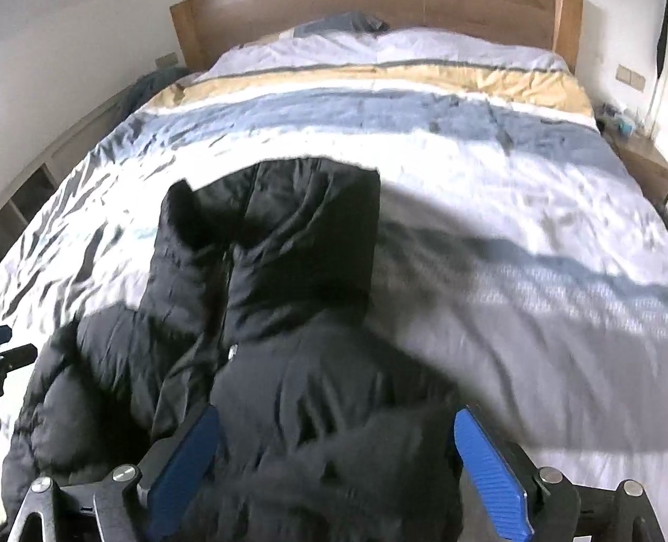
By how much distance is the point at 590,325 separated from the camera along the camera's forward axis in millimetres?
301

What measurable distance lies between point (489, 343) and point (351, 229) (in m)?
0.189

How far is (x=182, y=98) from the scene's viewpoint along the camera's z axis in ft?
3.835

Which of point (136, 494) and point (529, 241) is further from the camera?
point (529, 241)

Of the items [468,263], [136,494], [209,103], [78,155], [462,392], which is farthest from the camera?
[78,155]

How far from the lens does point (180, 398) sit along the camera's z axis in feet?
0.882

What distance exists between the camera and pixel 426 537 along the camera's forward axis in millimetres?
147

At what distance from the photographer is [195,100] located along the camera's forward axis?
1102mm

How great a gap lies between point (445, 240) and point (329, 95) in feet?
2.223

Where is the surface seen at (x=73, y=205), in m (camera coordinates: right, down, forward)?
(-0.752, -0.223, 0.711)

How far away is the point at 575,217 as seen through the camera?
437mm

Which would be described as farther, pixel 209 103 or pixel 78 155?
pixel 78 155

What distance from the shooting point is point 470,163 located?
0.545 m

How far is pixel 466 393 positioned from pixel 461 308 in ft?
0.331

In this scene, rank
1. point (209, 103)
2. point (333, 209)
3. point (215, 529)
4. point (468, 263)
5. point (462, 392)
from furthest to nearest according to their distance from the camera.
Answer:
1. point (209, 103)
2. point (468, 263)
3. point (333, 209)
4. point (462, 392)
5. point (215, 529)

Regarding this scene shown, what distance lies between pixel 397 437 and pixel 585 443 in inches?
8.64

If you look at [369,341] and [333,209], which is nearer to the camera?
[369,341]

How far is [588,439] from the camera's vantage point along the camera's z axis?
0.719ft

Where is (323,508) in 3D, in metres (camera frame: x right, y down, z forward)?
(-0.007, 0.146, 0.162)

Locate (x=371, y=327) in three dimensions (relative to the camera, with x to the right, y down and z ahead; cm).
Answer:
(4.1, 6.0, 34.3)

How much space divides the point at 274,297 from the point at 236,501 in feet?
0.631

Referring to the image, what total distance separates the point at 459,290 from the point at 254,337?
0.235 meters

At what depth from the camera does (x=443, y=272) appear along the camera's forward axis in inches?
14.96
